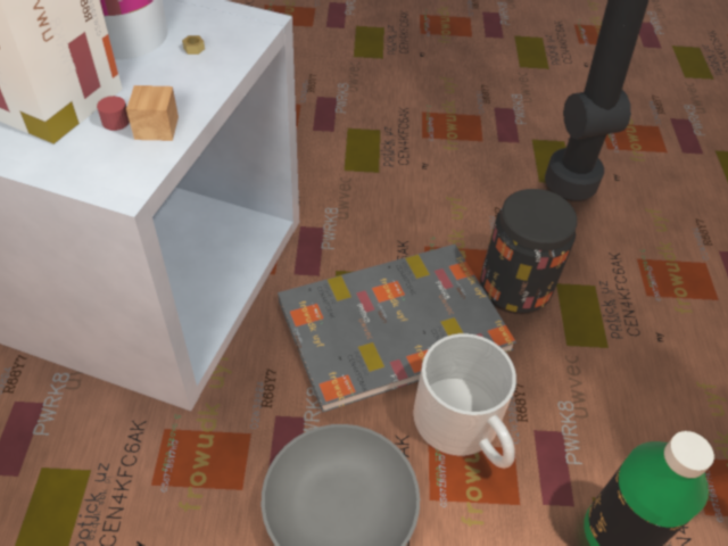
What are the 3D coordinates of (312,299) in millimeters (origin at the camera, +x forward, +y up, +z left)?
(770, -29, 56)

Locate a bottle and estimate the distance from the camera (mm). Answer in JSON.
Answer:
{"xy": [652, 494], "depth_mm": 532}

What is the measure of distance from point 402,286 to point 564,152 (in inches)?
11.21

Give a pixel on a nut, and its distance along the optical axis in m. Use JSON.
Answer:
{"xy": [193, 44], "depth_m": 0.602}

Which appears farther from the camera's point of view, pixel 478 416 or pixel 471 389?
pixel 471 389

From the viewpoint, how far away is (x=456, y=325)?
756mm

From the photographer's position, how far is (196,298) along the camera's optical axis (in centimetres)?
76.0

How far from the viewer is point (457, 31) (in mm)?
1140

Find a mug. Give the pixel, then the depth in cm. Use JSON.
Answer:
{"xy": [469, 388], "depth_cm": 72.1}

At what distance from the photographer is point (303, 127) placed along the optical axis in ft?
3.189

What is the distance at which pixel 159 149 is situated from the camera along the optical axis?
1.740 feet

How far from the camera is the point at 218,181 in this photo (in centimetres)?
82.8

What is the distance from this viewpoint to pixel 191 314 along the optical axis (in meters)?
0.747

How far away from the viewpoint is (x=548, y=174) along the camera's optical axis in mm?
907

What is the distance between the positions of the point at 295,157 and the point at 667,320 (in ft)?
1.467

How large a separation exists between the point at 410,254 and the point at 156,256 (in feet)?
1.207

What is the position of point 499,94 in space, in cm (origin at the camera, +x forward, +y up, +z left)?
(103.9, 25.8, -19.7)

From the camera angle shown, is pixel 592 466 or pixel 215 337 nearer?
pixel 592 466

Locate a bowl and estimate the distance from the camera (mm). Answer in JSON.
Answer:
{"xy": [340, 490], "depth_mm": 648}

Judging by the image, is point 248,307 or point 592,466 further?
point 248,307

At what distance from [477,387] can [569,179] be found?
0.313m
